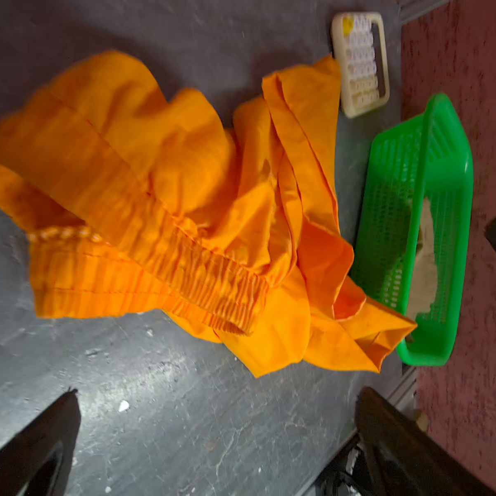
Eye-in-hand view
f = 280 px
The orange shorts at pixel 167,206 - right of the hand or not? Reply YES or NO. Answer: NO
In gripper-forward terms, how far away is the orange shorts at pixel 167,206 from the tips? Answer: 111 mm in the pointing direction.
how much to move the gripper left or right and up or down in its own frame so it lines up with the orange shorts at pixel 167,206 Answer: The gripper should go 30 mm to the left and 29 mm up.
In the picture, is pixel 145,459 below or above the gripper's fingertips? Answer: Pixel 145,459 appears below the gripper's fingertips in the picture.
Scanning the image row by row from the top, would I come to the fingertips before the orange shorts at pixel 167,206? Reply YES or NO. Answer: NO.
